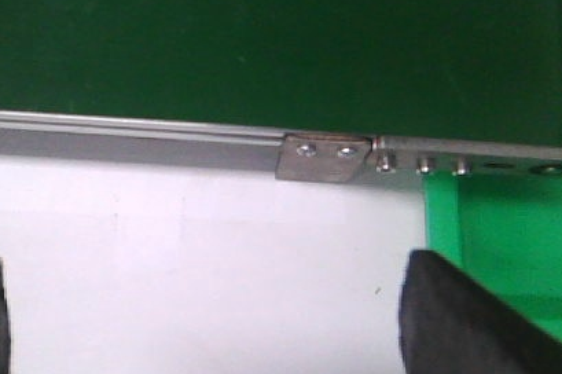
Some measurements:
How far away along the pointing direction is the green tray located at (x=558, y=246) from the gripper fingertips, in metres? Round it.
0.17
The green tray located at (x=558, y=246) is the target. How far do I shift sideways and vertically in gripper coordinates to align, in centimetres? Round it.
15 right and 9 down
